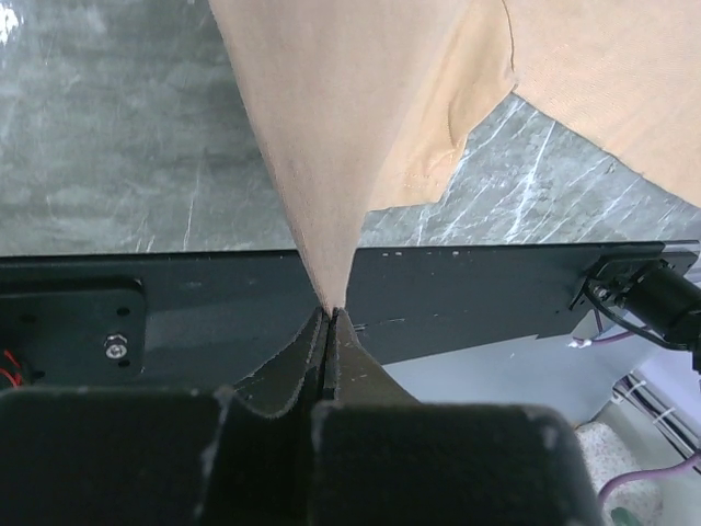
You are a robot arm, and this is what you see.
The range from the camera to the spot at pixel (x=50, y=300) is 20.3 cm.
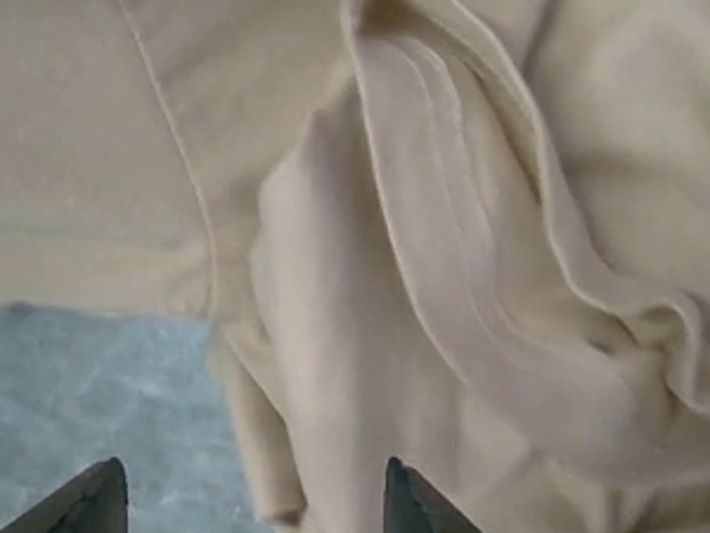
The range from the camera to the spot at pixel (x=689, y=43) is 21.9 cm.
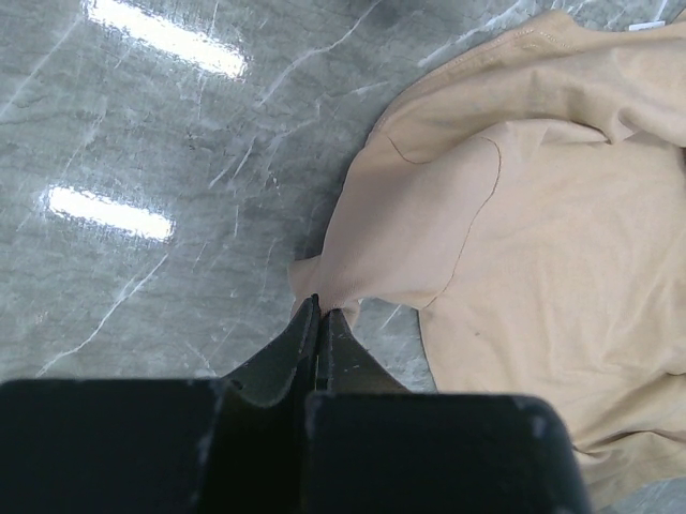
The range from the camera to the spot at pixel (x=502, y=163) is 28.3 cm.
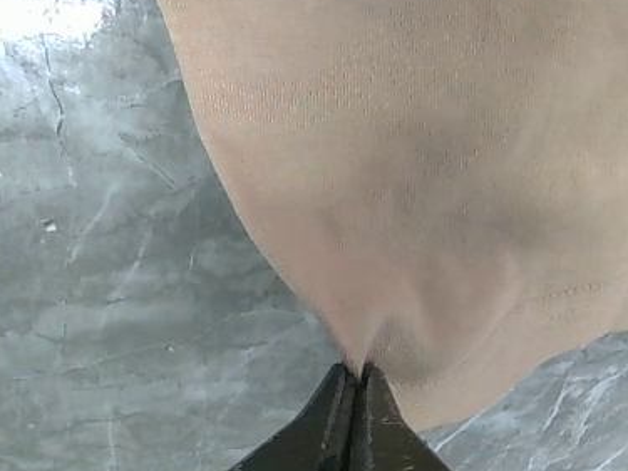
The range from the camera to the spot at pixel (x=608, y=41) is 14.3 cm.
